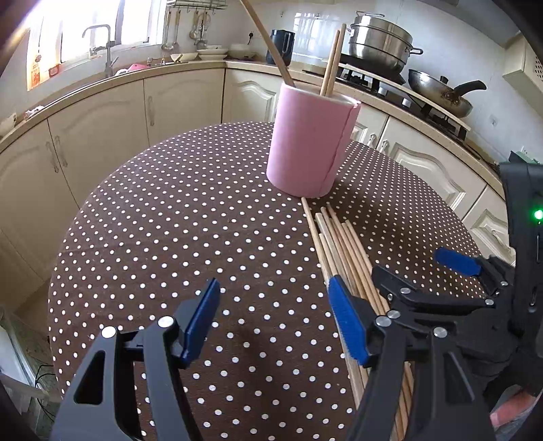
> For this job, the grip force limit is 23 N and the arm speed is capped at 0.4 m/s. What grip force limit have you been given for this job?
The grip force limit is 23 N.
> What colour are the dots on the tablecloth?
White
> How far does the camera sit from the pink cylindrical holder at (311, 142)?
About 0.177 m.
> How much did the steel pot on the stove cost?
I can't tell from the photo what the pot cost.
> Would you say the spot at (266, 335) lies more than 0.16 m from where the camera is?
No.
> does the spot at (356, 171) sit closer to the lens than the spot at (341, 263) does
No.
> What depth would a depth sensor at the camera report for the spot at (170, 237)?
About 0.161 m.
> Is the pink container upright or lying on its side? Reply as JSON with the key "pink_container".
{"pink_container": "upright"}
